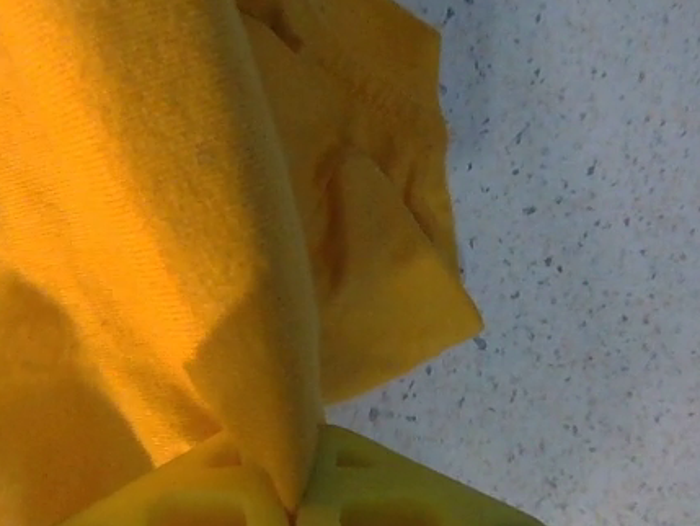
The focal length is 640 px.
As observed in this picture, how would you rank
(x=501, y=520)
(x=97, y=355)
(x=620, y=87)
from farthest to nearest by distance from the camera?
(x=620, y=87) → (x=97, y=355) → (x=501, y=520)

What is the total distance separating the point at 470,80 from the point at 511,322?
0.081m

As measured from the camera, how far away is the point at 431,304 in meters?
0.188

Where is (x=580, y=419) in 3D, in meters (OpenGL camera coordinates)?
(0.084, -0.057, -0.247)

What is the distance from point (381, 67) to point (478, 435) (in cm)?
12.4

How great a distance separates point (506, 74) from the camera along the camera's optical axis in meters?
0.205

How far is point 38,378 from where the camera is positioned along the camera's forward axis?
0.447 feet

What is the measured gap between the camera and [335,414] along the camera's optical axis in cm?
18.9

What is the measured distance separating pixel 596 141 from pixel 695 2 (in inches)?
2.93

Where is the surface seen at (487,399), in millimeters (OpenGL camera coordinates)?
(45, -45, -220)

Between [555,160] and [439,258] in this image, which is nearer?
[439,258]

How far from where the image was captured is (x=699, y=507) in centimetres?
29.5

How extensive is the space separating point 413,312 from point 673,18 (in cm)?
15.8

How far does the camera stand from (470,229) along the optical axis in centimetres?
20.6

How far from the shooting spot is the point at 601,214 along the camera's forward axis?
238 mm

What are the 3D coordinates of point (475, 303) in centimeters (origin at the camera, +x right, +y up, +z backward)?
(4.0, -1.2, -21.1)

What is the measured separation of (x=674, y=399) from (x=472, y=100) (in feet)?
0.525

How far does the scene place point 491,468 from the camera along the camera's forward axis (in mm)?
226

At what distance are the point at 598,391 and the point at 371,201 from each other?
13.2 centimetres

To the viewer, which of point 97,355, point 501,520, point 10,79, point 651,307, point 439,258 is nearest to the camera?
point 501,520

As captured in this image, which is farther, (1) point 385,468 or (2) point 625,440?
(2) point 625,440

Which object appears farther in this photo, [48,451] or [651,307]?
[651,307]

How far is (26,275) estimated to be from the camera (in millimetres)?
132
